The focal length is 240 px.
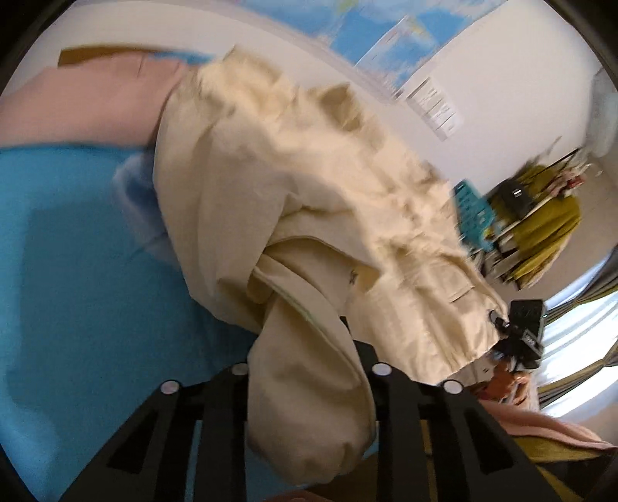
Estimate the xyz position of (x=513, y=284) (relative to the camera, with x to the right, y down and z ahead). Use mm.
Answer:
(1287, 117, 1082)

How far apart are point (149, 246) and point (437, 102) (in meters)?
0.70

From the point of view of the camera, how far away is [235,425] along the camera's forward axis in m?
0.06

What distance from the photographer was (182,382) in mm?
108

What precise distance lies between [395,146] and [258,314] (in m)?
0.44

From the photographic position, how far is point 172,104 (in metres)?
0.14

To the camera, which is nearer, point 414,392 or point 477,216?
point 414,392

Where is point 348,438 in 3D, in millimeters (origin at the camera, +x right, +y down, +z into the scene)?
(13, 55, 62)

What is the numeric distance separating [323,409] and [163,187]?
14.8cm

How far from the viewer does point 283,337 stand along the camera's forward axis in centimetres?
8.5

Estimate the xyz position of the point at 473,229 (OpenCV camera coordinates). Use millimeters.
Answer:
(674, -151, 797)

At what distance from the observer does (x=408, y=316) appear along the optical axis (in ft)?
0.73

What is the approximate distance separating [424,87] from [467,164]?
1.500 feet

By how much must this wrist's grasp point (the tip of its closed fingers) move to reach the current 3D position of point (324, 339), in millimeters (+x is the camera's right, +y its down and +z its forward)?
(6, -9, -50)

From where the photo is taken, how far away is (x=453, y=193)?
0.87 m

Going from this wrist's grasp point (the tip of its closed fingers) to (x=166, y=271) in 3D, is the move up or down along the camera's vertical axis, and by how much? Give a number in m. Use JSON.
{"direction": "up", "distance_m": 0.031}

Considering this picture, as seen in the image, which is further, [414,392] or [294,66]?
[294,66]

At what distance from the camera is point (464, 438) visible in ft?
0.14

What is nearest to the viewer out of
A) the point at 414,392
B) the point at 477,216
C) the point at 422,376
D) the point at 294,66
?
the point at 414,392

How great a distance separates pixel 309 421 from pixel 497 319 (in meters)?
0.51

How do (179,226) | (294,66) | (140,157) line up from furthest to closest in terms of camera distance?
1. (294,66)
2. (140,157)
3. (179,226)

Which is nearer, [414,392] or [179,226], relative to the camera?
[414,392]

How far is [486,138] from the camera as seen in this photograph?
596 mm

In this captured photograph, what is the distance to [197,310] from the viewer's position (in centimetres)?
13.7

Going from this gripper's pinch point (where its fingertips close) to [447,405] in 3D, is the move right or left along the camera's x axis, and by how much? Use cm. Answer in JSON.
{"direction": "right", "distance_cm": 4.5}

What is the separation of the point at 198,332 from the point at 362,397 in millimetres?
105

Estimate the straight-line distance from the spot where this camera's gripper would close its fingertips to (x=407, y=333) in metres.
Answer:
0.12
